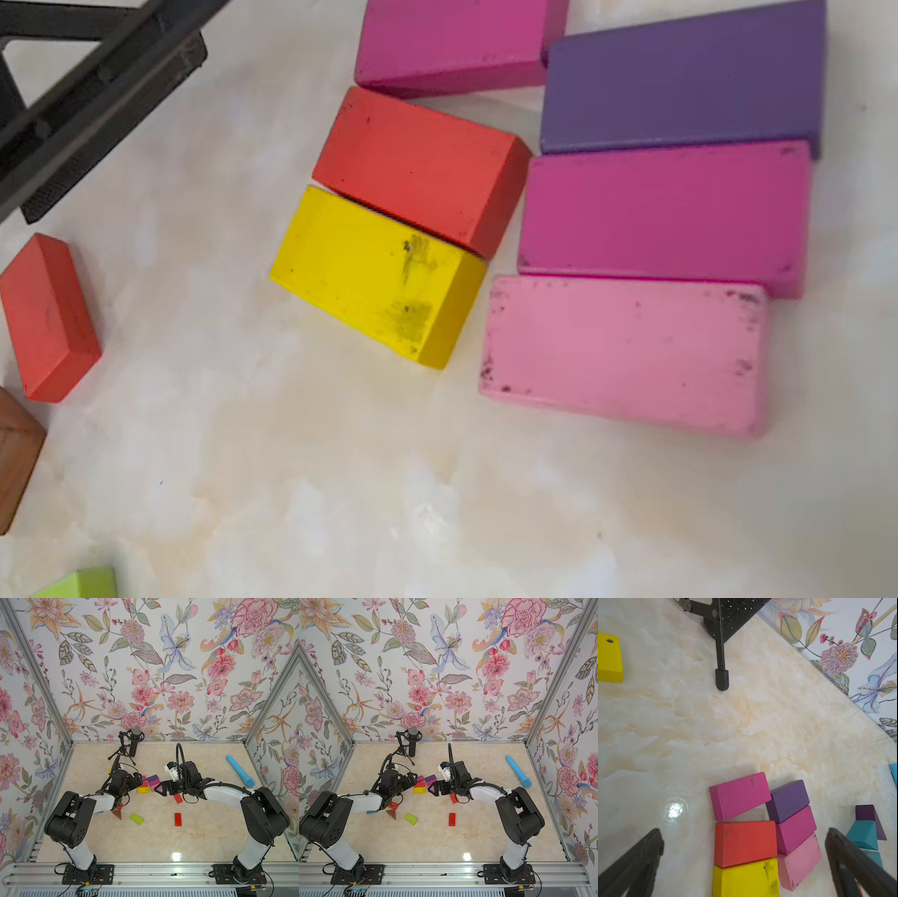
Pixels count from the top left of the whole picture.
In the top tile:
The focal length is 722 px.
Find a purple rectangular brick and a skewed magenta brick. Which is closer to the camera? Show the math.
Purple rectangular brick: at (685, 75), depth ≈ 16.4 cm
Skewed magenta brick: at (461, 23), depth ≈ 20.3 cm
Comparison: 16.4 < 20.3
Answer: purple rectangular brick
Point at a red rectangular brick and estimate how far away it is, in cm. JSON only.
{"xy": [423, 170], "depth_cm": 19.9}
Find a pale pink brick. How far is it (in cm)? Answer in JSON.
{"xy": [624, 350], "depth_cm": 15.8}
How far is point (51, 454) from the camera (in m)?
0.283
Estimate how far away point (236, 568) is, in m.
0.222
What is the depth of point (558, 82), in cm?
18.1
